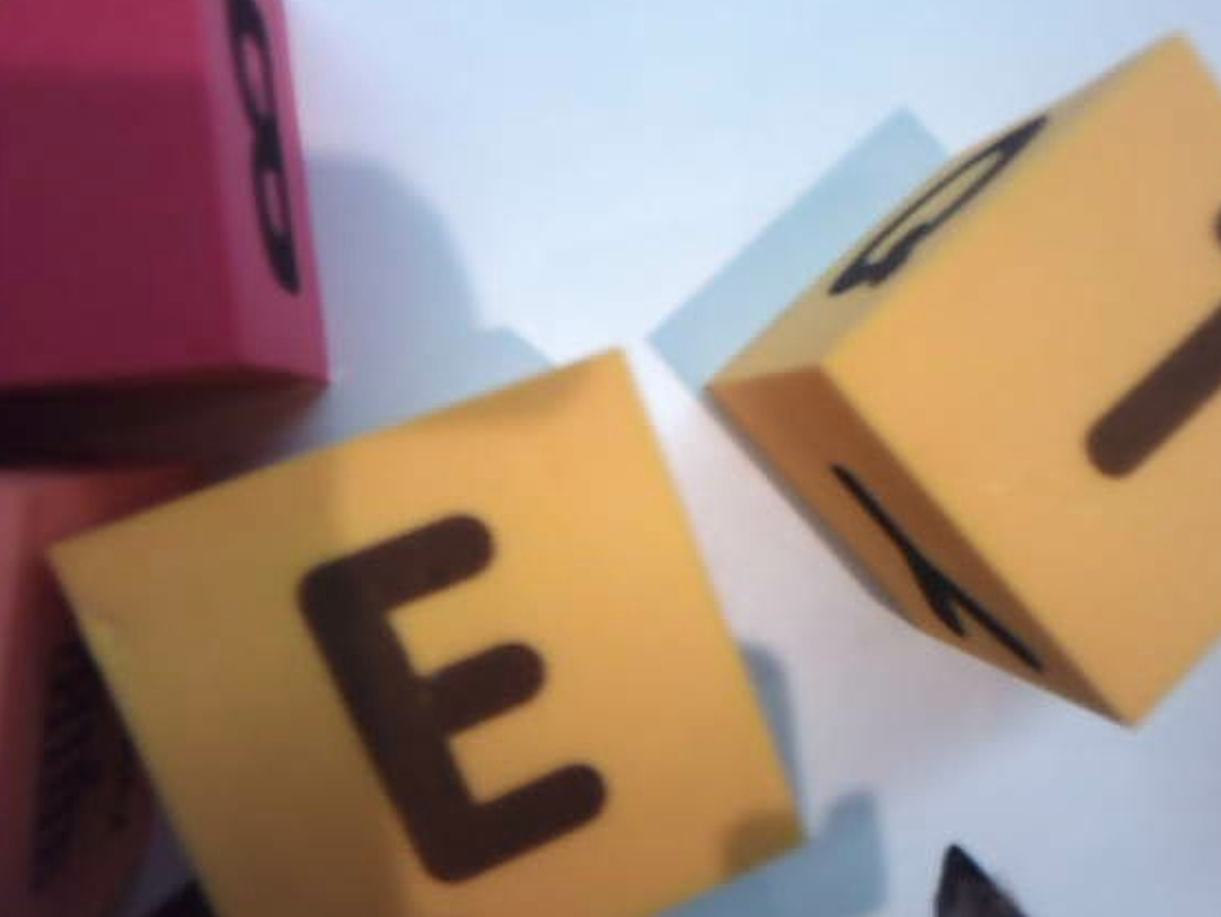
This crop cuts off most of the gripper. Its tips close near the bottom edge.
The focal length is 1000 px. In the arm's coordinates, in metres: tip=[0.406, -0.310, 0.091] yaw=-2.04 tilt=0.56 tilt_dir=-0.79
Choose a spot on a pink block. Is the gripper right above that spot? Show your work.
Pink block: pixel (139, 168)
Going straight down, the gripper lands at: (599, 881)
Gap right in the image ≈ -0.039 m
Gap up in the image ≈ 0.062 m
Image right, in the arm's axes = (cos(yaw), sin(yaw)) = (cos(-2.04), sin(-2.04)) = (-0.452, -0.892)
Image up, in the arm's axes = (-sin(yaw), cos(yaw)) = (0.892, -0.452)
Move = gap right × image right + gap up × image up = -0.039 × (-0.452, -0.892) + 0.062 × (0.892, -0.452) = (0.073, 0.007) m
Goal = tip + move = (0.406, -0.310) + (0.073, 0.007) = (0.479, -0.303) m
Distance to move = √(0.073² + 0.007²) = 0.073 m
Lined up (within 0.02 m)? 0.073 ≥ 0.02, so no
